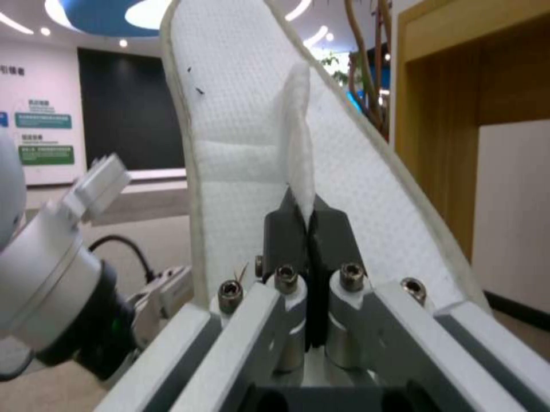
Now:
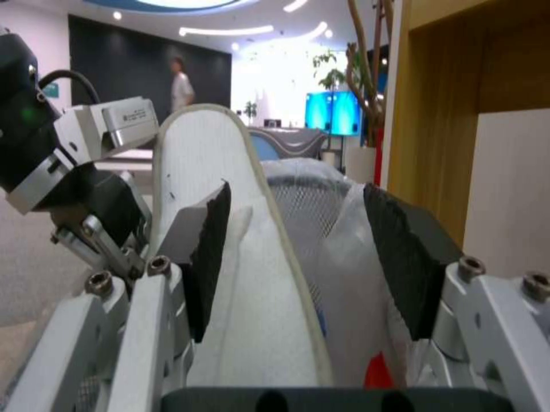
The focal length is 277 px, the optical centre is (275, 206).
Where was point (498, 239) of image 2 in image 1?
[508, 241]
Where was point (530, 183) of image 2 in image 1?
[536, 185]
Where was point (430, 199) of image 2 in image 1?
hidden
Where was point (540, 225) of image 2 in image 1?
[549, 226]
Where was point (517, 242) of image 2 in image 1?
[527, 243]
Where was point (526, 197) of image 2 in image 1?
[534, 199]
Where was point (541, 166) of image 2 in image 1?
[547, 168]
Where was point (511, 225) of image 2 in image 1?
[520, 227]
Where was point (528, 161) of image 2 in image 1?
[533, 163]
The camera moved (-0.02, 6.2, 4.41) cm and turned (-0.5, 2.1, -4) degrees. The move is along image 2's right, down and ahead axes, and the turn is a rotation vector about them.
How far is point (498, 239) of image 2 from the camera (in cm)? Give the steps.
Match in image 1: (508, 241)
Lens distortion: small, but non-square pixels can throw off triangulation
Depth ≈ 107.2 cm
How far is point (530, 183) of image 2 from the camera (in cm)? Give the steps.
Match in image 1: (536, 185)
Lens distortion: small
Without the rotation = (536, 185) rotated by (0.5, -2.1, 4) degrees = (518, 201)
Shift in y = 201 - 183 = 18 px
Pixels from centre = 201 - 206 = -5 px
Depth = (focal length * move down - pixels from centre * move ahead) / shift = (277 * 6.2 - (-5) * 4.41) / 18 = (1717.4 - (-22.05)) / 18 = 1739.45 / 18 = 96.6 cm
